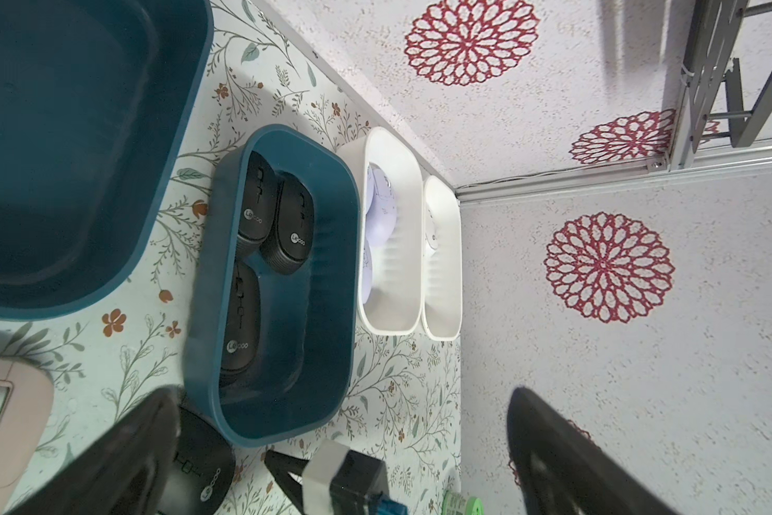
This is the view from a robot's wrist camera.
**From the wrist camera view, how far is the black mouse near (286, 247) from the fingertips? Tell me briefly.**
My estimate: 264 millimetres.

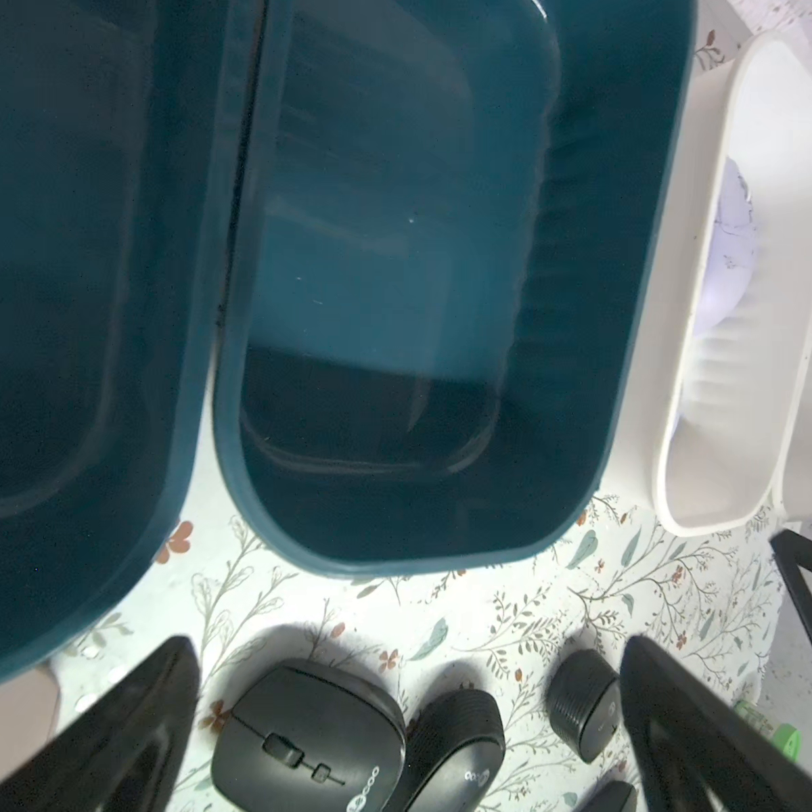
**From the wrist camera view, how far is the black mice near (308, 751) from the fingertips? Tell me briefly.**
My estimate: 131 millimetres.

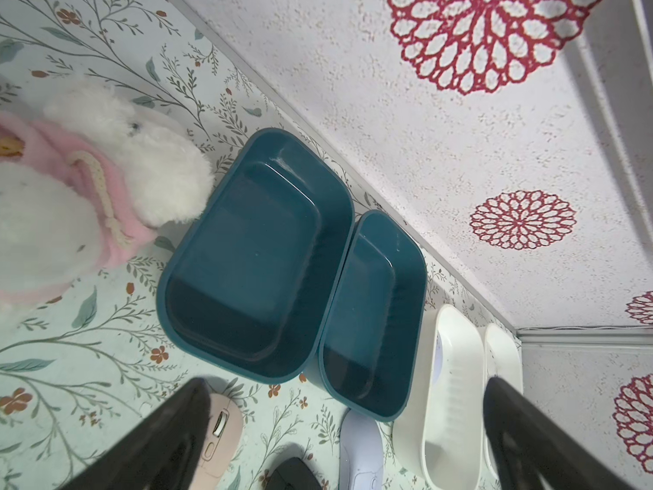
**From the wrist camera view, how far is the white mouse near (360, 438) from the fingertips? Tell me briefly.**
My estimate: 344 millimetres.

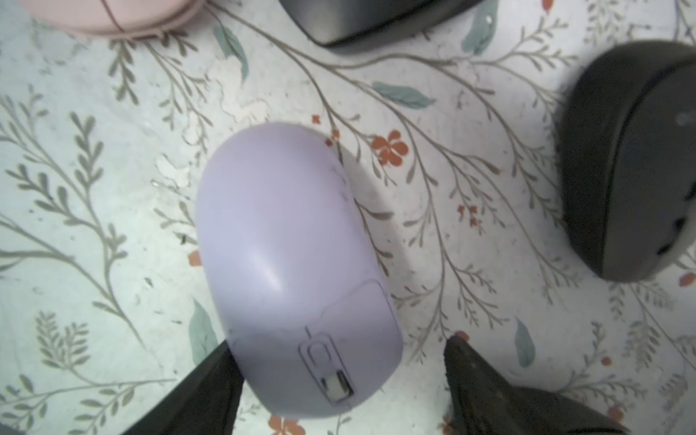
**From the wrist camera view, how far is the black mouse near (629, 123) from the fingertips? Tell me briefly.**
My estimate: 138 millimetres.

